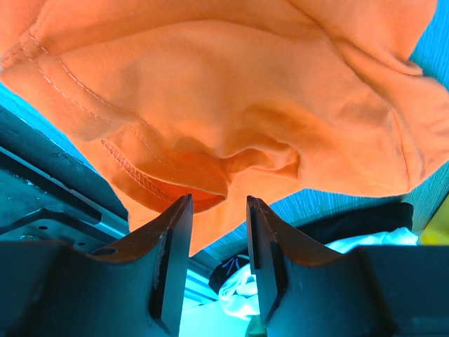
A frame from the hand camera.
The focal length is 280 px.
Sweeping sideways from the photo's centre, which direction gets you to the edge without ever passing the yellow bin near (x=436, y=234), right or left?
A) left
B) right
Answer:
A)
Which way should the yellow bin near (x=436, y=234) slide to get closer to the centre of the photo, right or left?
A) left
B) right
Answer:
A)
